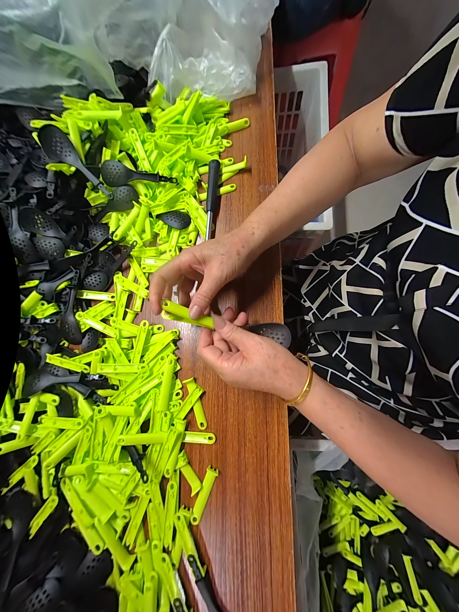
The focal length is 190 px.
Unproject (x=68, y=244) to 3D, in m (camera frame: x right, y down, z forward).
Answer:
(-0.293, -0.112, 0.351)

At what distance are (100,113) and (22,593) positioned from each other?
2.333ft

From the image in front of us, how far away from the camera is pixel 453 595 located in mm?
484

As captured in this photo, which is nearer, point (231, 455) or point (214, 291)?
point (214, 291)

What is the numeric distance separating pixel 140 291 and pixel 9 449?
29.7cm

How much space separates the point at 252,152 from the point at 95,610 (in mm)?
719

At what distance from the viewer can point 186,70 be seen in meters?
0.36

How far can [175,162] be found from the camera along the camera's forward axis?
358mm

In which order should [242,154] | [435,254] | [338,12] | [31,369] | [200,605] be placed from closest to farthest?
1. [435,254]
2. [200,605]
3. [31,369]
4. [242,154]
5. [338,12]

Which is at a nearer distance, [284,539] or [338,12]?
[284,539]

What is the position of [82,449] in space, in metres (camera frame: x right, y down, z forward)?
(-0.222, 0.218, 0.293)

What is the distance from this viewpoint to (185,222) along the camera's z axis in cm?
34.5

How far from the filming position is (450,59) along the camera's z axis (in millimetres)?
160

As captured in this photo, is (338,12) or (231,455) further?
(338,12)

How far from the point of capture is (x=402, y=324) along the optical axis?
28.9 centimetres

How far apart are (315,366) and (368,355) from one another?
106 millimetres

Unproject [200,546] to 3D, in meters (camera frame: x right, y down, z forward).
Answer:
(-0.041, 0.333, 0.268)

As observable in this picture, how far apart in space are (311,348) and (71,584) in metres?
0.52

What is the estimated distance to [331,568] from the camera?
1.671ft

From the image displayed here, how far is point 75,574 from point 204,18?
35.08 inches

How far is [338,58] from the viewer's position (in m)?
0.82

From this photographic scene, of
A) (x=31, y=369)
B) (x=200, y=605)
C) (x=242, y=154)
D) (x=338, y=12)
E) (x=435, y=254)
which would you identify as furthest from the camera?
(x=338, y=12)

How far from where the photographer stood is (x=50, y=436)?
0.29 meters
